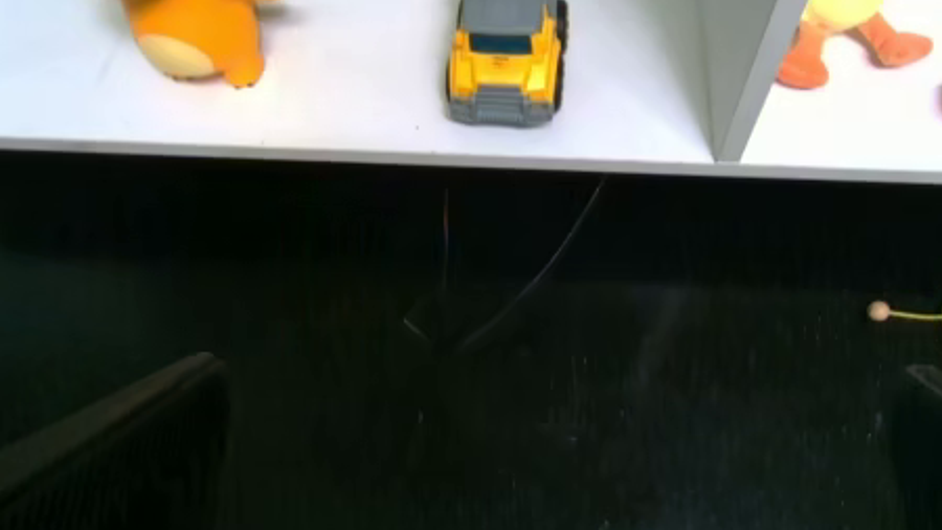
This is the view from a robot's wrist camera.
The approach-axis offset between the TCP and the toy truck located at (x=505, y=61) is 10.5 inches.
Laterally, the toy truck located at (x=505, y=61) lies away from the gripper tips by 0.9 inches to the left.
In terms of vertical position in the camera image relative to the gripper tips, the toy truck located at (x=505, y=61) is further up.
